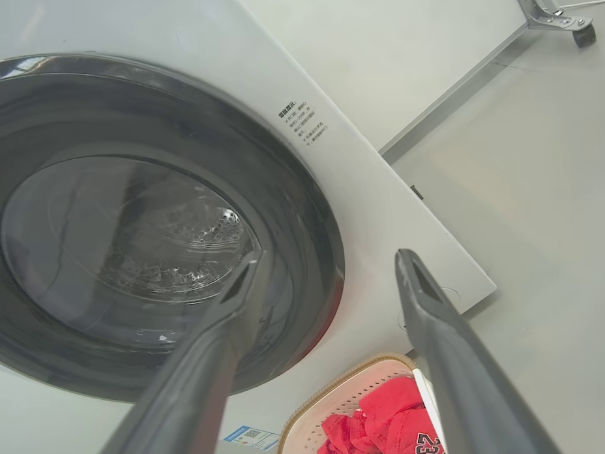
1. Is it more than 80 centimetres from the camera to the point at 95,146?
nope
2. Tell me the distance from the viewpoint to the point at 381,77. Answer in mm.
I'd estimate 907 millimetres.
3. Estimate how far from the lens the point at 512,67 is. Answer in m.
Around 0.925 metres.
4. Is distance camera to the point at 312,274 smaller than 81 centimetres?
yep
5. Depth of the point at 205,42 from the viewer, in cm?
I'd say 32.3 centimetres.
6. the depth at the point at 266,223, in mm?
About 405 millimetres from the camera.
